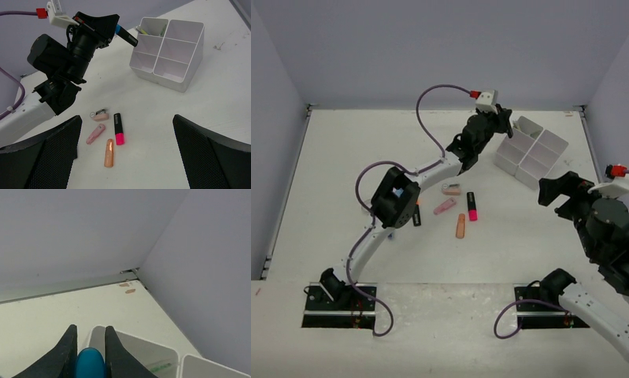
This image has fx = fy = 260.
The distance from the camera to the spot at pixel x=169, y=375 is ten inches.
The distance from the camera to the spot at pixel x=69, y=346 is four inches.
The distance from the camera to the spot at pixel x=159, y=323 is twenty inches.
